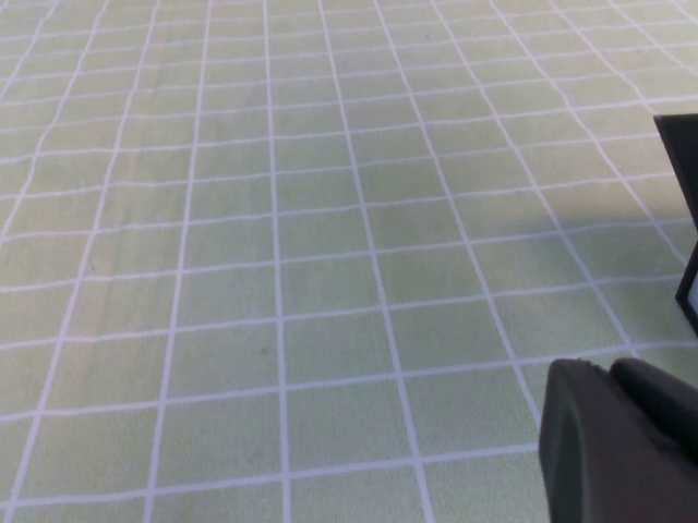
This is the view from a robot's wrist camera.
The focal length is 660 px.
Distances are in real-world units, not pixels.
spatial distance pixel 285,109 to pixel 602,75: 227 mm.
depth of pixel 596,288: 313 mm.
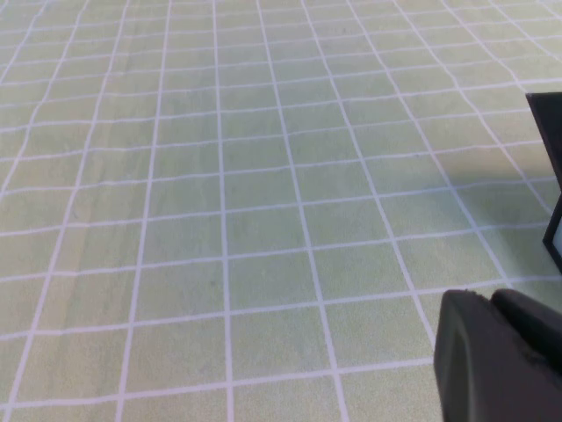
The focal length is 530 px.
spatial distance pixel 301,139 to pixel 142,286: 167 mm.
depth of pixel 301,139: 395 mm.
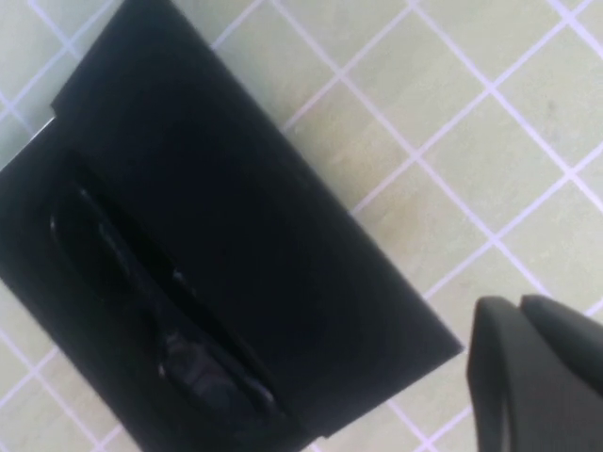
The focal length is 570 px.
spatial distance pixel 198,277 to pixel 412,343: 85 mm.
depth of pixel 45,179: 235 mm.
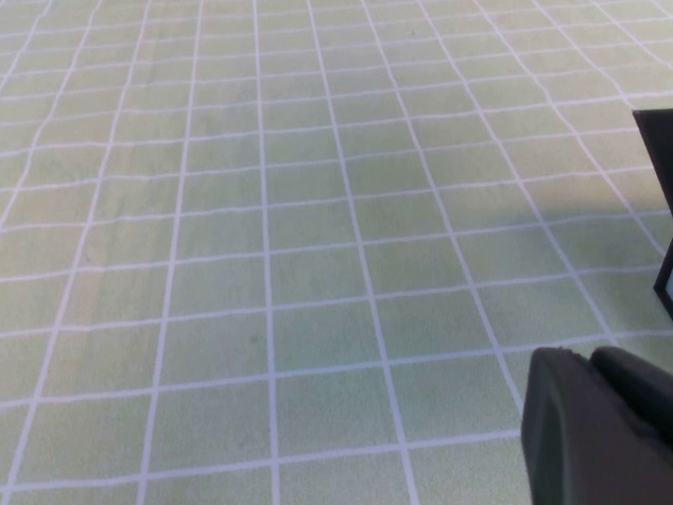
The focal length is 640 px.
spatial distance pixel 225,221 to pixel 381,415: 153 mm.
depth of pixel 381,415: 259 mm.
